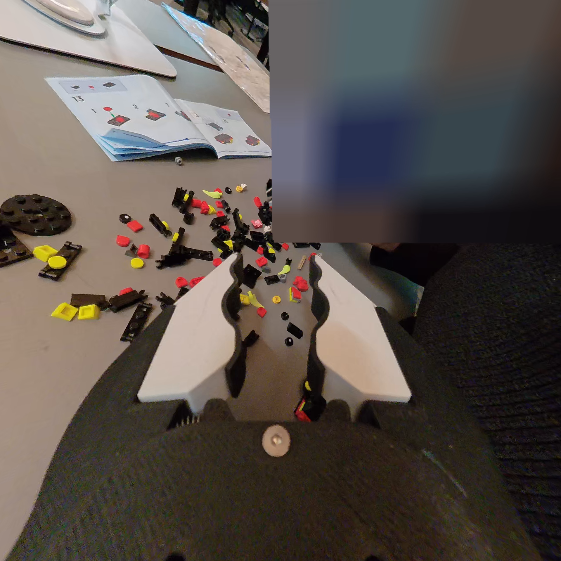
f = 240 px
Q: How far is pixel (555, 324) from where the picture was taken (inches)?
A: The distance between the lens and pixel (555, 324) is 6 inches.
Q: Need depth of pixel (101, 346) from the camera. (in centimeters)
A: From the viewpoint of this photo, pixel (101, 346) is 14 centimeters away.
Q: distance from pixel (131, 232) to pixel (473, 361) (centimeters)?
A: Pixel (131, 232) and pixel (473, 361) are 28 centimeters apart.
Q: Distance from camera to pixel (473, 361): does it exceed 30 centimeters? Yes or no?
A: no
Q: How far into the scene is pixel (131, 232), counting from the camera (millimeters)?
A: Pixel (131, 232) has a depth from the camera of 185 millimeters.
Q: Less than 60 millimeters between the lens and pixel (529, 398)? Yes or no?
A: no
